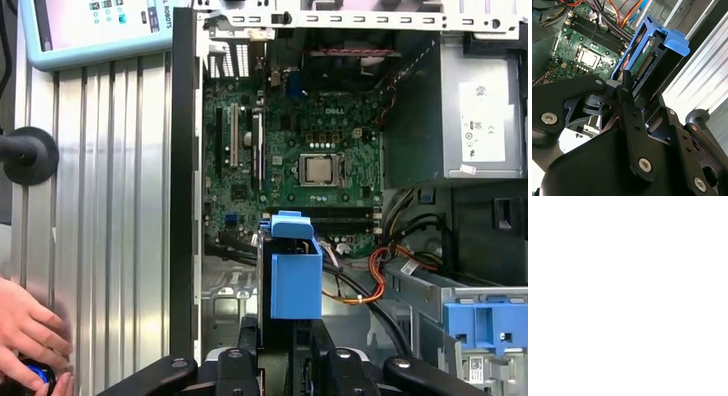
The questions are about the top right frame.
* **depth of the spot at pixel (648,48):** 13.1 cm
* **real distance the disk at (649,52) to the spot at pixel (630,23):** 24.7 cm
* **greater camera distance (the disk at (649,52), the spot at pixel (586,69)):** The spot at pixel (586,69)
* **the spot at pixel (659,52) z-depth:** 12.2 cm
